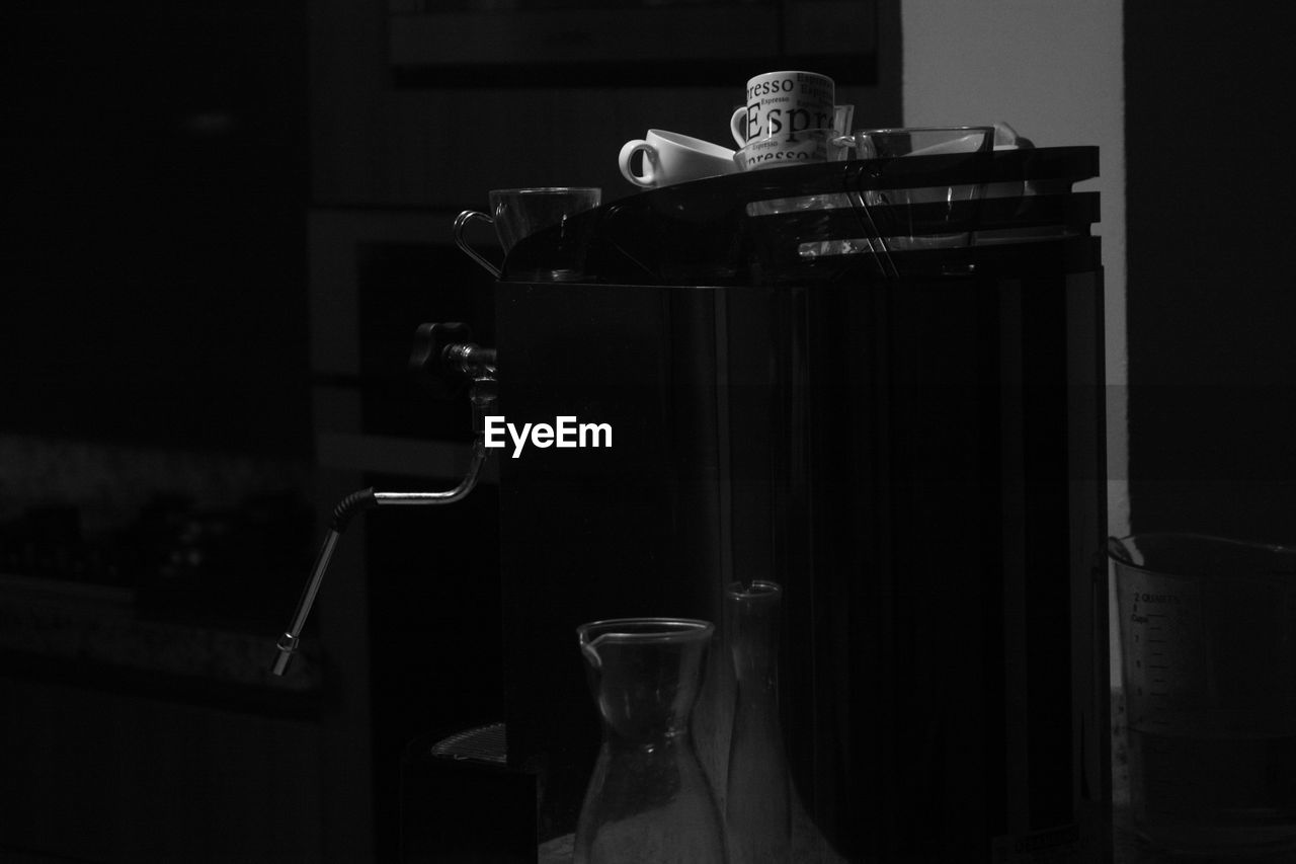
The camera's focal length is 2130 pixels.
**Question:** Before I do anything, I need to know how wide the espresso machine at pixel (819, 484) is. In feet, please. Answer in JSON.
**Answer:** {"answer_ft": 1}

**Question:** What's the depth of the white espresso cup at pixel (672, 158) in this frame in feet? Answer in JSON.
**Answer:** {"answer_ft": 4}

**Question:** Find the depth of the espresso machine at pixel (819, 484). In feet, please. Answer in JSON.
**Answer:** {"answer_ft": 4}

